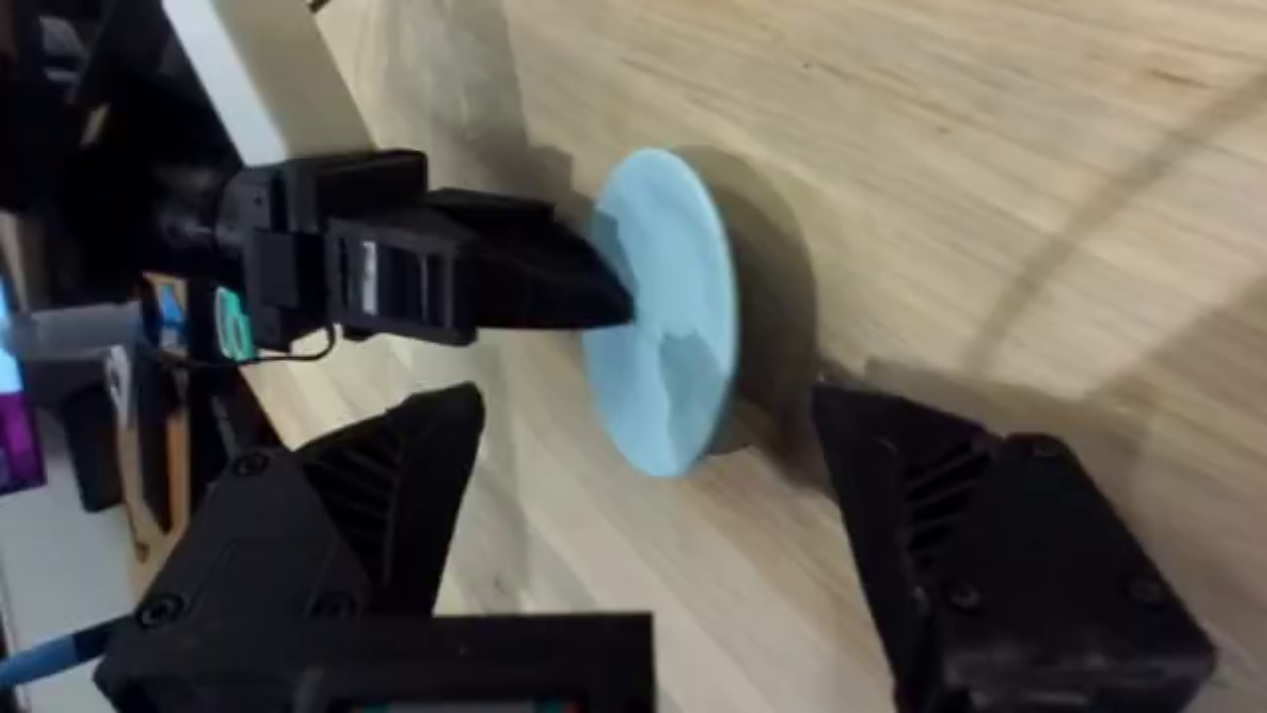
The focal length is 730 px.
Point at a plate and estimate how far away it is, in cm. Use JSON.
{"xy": [664, 298], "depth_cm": 25.5}
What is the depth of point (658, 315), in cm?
25.9
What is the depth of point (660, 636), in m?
0.32
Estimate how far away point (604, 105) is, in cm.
28.6
